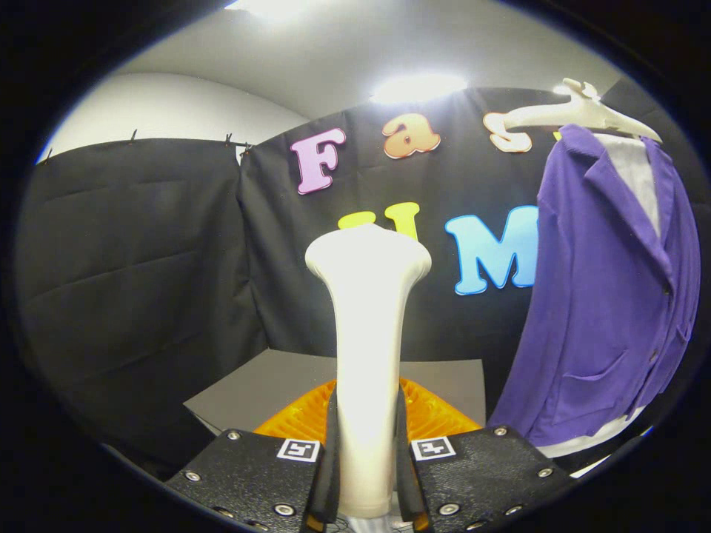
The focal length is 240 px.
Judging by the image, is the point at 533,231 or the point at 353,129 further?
the point at 353,129

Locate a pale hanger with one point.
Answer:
(580, 113)

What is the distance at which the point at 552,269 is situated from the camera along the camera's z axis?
229 mm

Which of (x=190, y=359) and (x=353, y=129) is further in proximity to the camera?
(x=353, y=129)

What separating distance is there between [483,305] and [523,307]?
15.4 centimetres

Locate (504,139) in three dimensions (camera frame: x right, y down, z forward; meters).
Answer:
(0.553, -0.560, 0.661)

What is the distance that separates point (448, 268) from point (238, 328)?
909mm

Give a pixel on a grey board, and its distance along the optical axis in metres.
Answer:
(267, 386), 0.414 metres

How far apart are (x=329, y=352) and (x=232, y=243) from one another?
0.720 m

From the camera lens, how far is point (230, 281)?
0.978 metres

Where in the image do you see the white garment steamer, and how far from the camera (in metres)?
[369,326], 0.122 metres

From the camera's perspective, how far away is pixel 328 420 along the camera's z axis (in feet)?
0.285

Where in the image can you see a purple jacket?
(604, 288)

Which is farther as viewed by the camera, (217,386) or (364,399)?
(217,386)

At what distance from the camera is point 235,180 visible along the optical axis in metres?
1.073

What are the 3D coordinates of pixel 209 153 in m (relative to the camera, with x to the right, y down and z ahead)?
(-0.743, -0.665, 0.936)

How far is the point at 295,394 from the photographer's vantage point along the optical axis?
0.378 meters

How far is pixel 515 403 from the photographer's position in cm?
27.1

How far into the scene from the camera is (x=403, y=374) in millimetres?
398

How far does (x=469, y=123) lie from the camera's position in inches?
27.88

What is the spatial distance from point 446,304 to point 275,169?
0.999m
